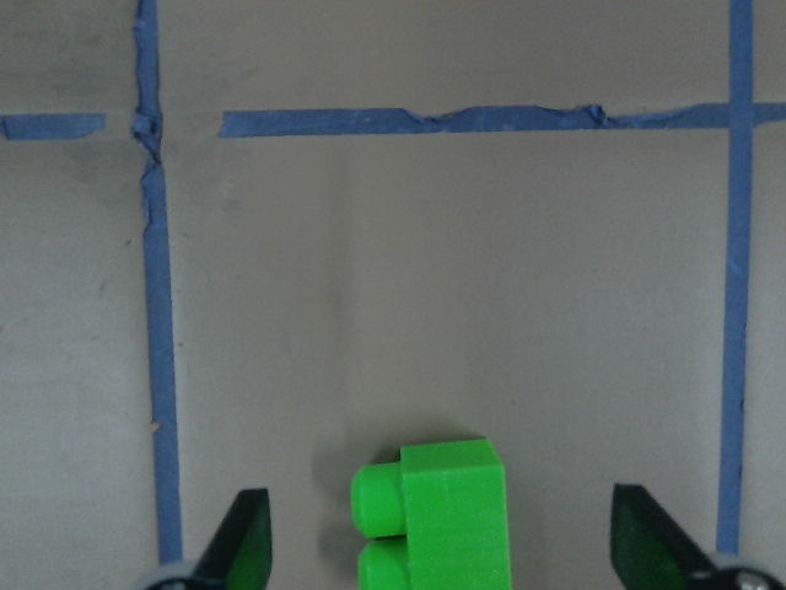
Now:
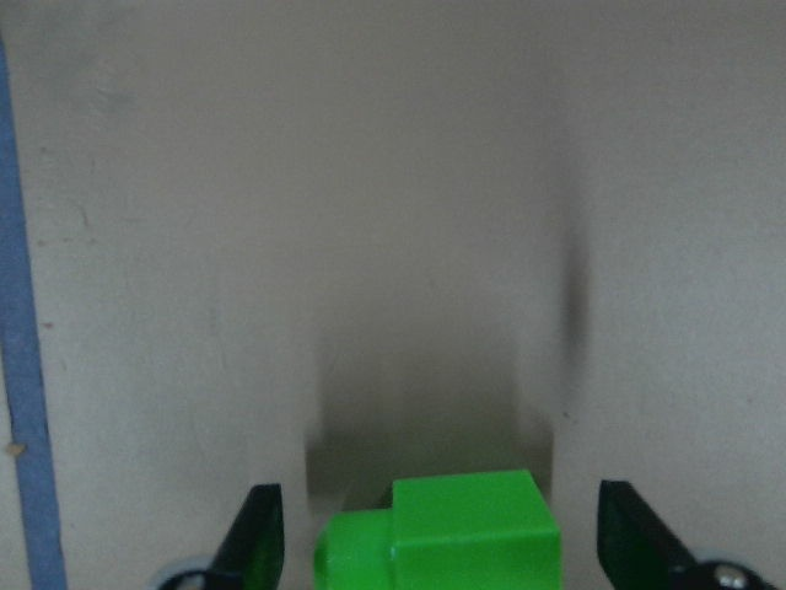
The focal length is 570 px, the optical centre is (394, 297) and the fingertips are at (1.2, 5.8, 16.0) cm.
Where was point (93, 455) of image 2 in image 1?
[204, 431]
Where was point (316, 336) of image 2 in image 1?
[352, 351]
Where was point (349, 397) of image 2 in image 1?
[372, 392]
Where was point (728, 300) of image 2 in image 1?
[615, 327]
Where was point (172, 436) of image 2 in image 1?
[256, 419]
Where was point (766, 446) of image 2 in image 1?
[646, 424]
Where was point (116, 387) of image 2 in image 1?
[221, 385]
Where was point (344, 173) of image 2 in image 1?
[371, 248]
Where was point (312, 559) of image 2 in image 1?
[350, 495]
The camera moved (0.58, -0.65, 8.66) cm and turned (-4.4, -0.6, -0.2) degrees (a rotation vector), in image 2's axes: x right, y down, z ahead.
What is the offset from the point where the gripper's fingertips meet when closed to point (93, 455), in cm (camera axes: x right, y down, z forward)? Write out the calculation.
Same point in image 1: (204, 431)
Lens distortion: small
Corrected for the turn = (204, 431) rotated by (4.4, 0.6, 0.2) degrees = (213, 385)
Shift in x = 213 - 93 = 120 px
Pixels from centre = 213 - 394 = -181 px
Depth = (focal length * move right - pixels from centre * move ahead) / shift = (570 * 0.58 - (-181) * 8.66) / 120 = (330.6 - (-1567.46)) / 120 = 1898.06 / 120 = 15.8 cm
Right of the camera = (x - centre x) * depth / focal length = (93 - 394) * 15.8 / 570 = -8.3 cm
Down from the camera = (y - centre y) * depth / focal length = (455 - 297) * 15.8 / 570 = 4.4 cm
From the fingertips = (right, down, depth) - fingertips = (-8.3, 4.4, 15.8) - (1.2, 5.8, 16.0) = (-9.5, -1.4, -0.2) cm
Between the fingers? no
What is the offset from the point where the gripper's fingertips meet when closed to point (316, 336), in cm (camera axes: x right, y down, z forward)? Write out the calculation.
Same point in image 1: (352, 351)
Lens distortion: small
Corrected for the turn = (352, 351) rotated by (4.4, 0.6, 0.2) degrees = (358, 307)
Shift in x = 358 - 316 = 42 px
Pixels from centre = 358 - 394 = -36 px
Depth = (focal length * move right - pixels from centre * move ahead) / shift = (570 * 0.58 - (-36) * 8.66) / 42 = (330.6 - (-311.76)) / 42 = 642.36 / 42 = 15.3 cm
Right of the camera = (x - centre x) * depth / focal length = (316 - 394) * 15.3 / 570 = -2.1 cm
Down from the camera = (y - centre y) * depth / focal length = (336 - 297) * 15.3 / 570 = 1.0 cm
From the fingertips = (right, down, depth) - fingertips = (-2.1, 1.0, 15.3) - (1.2, 5.8, 16.0) = (-3.3, -4.8, -0.7) cm
Between the fingers? no
